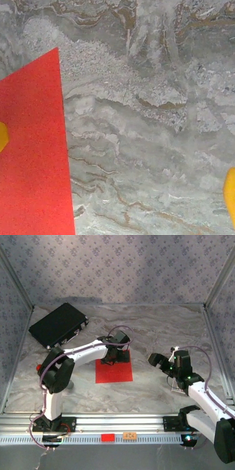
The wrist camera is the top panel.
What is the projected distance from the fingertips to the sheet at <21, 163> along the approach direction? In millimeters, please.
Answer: 153 millimeters
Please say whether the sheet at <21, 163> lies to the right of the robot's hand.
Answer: no
